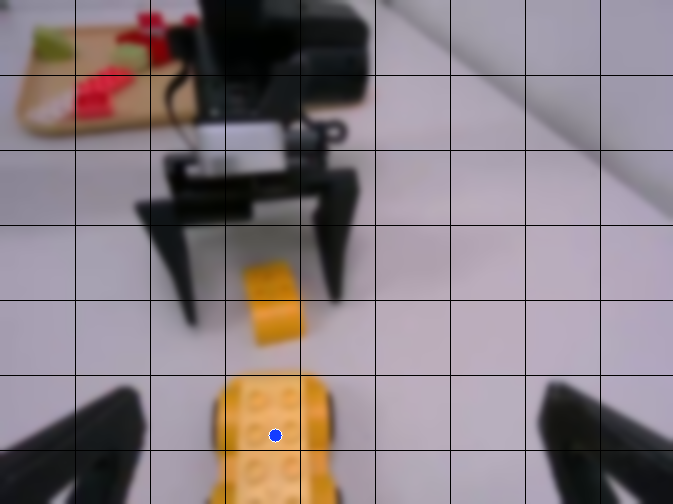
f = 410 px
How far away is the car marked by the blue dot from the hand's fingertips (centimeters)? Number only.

11.0

